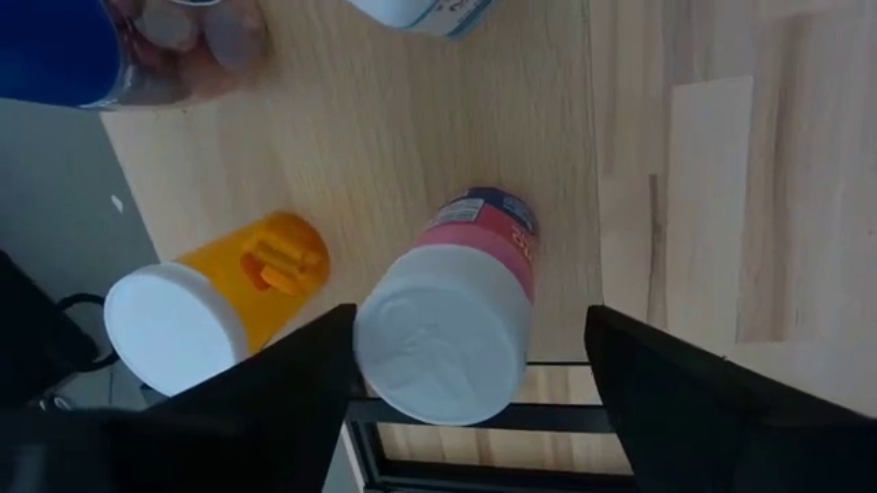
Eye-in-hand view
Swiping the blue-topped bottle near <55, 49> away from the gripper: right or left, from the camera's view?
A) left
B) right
A)
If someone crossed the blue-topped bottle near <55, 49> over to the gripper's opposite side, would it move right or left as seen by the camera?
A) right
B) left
A)
